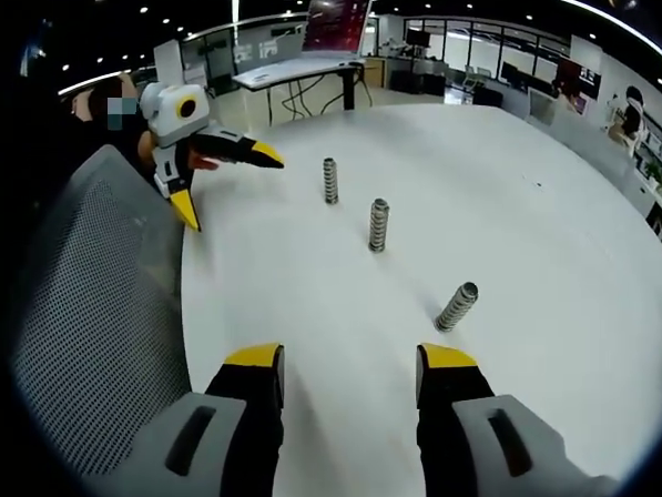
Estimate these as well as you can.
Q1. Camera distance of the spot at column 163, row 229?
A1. 27.3 cm

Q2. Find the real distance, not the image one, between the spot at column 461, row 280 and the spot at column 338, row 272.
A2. 11.9 cm

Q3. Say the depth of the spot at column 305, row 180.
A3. 33.4 cm

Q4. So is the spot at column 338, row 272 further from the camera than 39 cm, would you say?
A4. no

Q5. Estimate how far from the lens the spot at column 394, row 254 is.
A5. 22.7 cm

